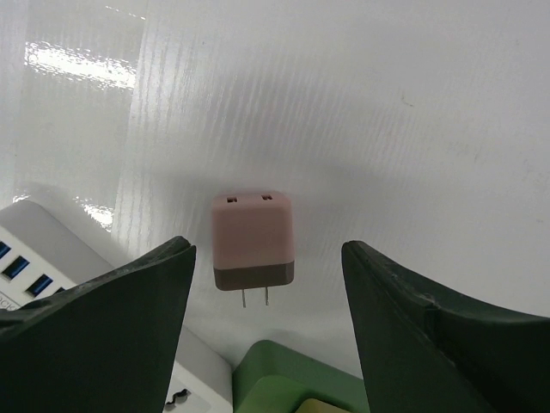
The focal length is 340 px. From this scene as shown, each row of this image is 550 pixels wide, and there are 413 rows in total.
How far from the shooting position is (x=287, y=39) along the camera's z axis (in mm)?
167

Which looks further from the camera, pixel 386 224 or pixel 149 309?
pixel 386 224

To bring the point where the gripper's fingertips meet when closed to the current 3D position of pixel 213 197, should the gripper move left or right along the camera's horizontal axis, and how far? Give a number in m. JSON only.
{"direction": "left", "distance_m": 0.029}

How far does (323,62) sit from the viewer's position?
0.173 meters

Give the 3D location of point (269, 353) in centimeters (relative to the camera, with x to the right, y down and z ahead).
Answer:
(-0.2, 8.9, 20.1)

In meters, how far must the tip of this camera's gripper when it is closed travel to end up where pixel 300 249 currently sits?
0.052

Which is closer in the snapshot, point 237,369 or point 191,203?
point 191,203

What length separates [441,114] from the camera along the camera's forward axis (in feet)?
0.623

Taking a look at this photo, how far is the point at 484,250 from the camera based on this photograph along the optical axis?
0.718 feet

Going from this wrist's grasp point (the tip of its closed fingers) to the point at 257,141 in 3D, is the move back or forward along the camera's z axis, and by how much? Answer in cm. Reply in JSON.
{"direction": "forward", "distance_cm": 2.8}

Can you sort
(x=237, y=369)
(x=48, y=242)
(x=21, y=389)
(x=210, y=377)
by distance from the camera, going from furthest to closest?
(x=237, y=369), (x=210, y=377), (x=48, y=242), (x=21, y=389)

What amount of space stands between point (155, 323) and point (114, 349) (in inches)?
1.03

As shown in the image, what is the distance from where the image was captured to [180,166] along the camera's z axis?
0.574 feet

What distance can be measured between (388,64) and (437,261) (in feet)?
0.411

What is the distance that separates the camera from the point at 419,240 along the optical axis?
0.685ft

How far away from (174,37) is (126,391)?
147 millimetres

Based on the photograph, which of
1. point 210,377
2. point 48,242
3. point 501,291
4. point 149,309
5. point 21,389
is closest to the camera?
point 21,389

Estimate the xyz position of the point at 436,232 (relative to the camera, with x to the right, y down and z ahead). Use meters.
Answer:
(0.103, 0.018, 0.210)

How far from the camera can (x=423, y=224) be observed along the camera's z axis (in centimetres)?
20.6

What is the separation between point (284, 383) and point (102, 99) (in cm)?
17.6

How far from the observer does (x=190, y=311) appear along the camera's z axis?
7.76 inches

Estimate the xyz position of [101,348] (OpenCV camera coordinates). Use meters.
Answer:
(-0.037, 0.031, 0.071)

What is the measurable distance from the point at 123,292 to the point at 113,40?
0.126 metres

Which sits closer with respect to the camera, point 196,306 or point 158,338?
point 158,338

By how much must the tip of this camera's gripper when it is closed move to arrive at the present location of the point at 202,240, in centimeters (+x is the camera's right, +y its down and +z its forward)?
(-3.6, 0.2, 3.8)

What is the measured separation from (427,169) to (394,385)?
142 mm

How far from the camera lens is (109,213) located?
17.5cm
